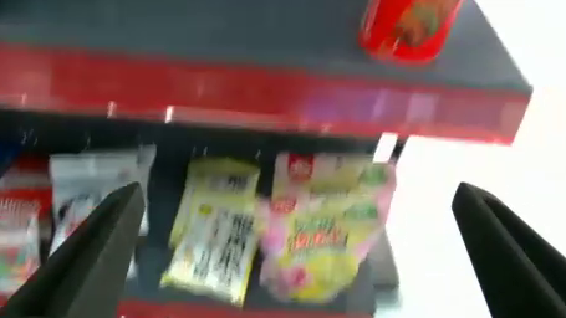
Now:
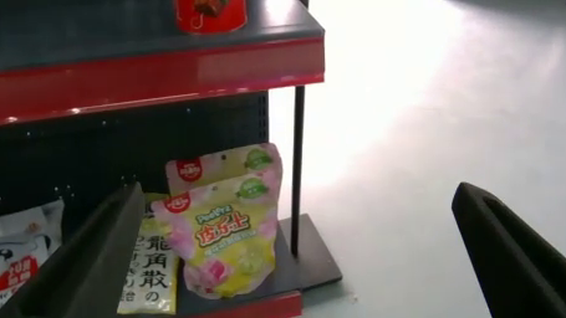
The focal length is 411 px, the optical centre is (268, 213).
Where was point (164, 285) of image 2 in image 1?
[239, 272]
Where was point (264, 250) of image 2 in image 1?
[349, 268]
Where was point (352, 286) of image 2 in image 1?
[407, 300]
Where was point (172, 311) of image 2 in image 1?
[239, 302]
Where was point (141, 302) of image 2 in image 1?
[213, 280]
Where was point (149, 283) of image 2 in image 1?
[226, 263]
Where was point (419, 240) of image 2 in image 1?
hidden
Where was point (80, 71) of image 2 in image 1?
[248, 77]
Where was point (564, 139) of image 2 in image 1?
out of view
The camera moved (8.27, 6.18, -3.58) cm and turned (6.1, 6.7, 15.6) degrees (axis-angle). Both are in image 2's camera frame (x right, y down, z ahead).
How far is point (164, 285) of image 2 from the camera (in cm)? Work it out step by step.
Match in image 1: (239, 272)
Lens distortion: small
With the camera's turn undone = (239, 272) rotated by (-6.1, -6.7, -15.6) degrees = (213, 331)
Parallax in x = 213 - 164 = 49 px
Pixels from centre = 213 - 268 = -55 px
Depth = (focal length * move right - pixels from centre * move ahead) / parallax = (411 * 8.27 - (-55) * (-3.58)) / 49 = (3398.97 - 196.9) / 49 = 3202.07 / 49 = 65.3 cm
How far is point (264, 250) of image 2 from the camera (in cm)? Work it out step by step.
Match in image 1: (349, 268)
Lens distortion: small
With the camera's turn undone = (349, 268) rotated by (-6.1, -6.7, -15.6) degrees = (319, 294)
Parallax in x = 319 - 264 = 55 px
Pixels from centre = 319 - 268 = 51 px
Depth = (focal length * move right - pixels from centre * move ahead) / parallax = (411 * 8.27 - 51 * (-3.58)) / 55 = (3398.97 - (-182.58)) / 55 = 3581.55 / 55 = 65.1 cm
